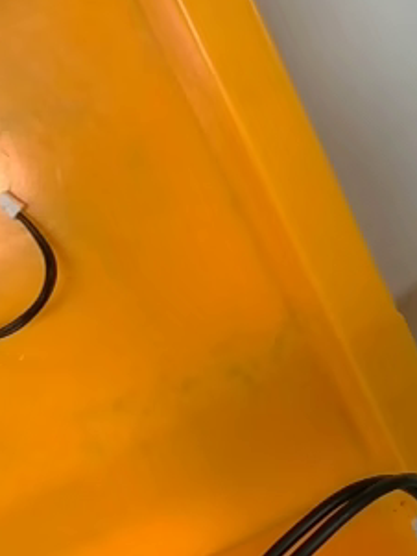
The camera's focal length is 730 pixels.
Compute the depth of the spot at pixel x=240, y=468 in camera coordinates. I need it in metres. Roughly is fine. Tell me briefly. From the lens, the spot at pixel x=240, y=468 is about 0.26 metres away.
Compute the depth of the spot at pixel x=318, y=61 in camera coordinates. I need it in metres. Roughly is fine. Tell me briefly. From the lens, the spot at pixel x=318, y=61 is about 0.24 metres away.
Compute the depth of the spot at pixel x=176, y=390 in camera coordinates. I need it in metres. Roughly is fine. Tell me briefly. From the lens, the spot at pixel x=176, y=390 is about 0.25 metres away.
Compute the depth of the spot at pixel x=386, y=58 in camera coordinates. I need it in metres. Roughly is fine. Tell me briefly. From the lens, the spot at pixel x=386, y=58 is about 0.24 metres away.
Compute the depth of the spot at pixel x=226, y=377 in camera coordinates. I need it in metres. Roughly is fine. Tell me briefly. From the lens, the spot at pixel x=226, y=377 is about 0.25 metres away.
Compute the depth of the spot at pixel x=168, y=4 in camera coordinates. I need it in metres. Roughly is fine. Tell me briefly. From the lens, the spot at pixel x=168, y=4 is about 0.17 metres away.
